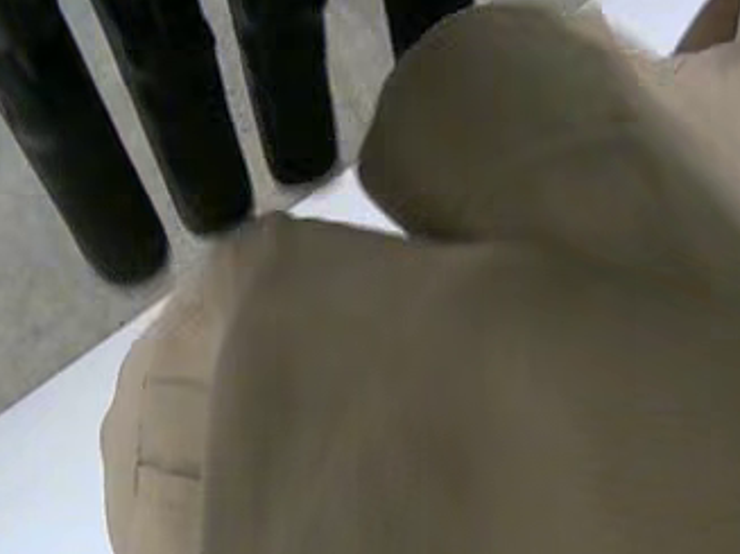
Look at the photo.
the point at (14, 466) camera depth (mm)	507
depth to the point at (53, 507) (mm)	436
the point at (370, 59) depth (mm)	649
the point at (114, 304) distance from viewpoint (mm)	615
